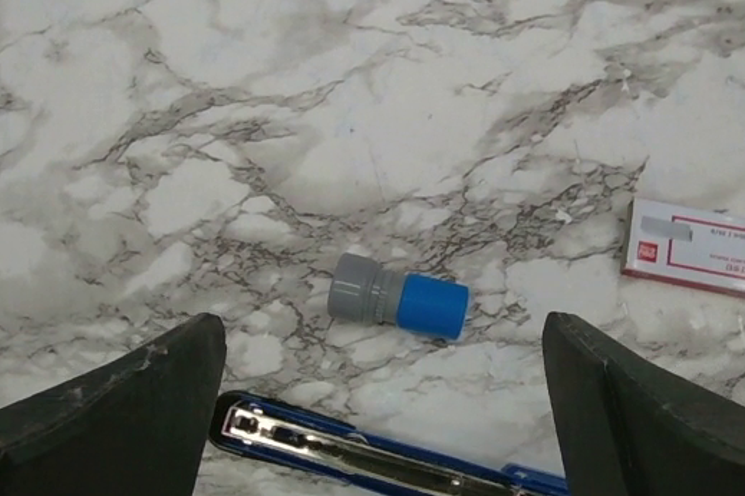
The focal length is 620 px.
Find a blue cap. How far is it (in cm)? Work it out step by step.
Location: (434, 304)
Opposite edges: (401, 299), (465, 314)
Size in the image = sqrt((465 - 401)^2 + (314 - 299)^2) = 66 px
Actual size ≈ 3.1 cm
Depth = focal length * actual size / size in the image = 620 * 3.1 / 66 = 29.1 cm
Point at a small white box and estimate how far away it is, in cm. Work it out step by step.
Location: (695, 248)
Opposite edges: (690, 285), (704, 211)
Size in the image = sqrt((704 - 690)^2 + (285 - 211)^2) = 75 px
Actual size ≈ 4.0 cm
Depth = focal length * actual size / size in the image = 620 * 4.0 / 75 = 33.1 cm
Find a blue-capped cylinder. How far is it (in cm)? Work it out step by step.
Location: (378, 297)
Opposite edges: (332, 283), (466, 316)
Size in the image = sqrt((466 - 332)^2 + (316 - 283)^2) = 138 px
Actual size ≈ 6.4 cm
Depth = focal length * actual size / size in the image = 620 * 6.4 / 138 = 28.8 cm
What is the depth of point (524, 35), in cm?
36.1
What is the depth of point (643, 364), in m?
0.11
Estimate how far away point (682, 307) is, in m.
0.31
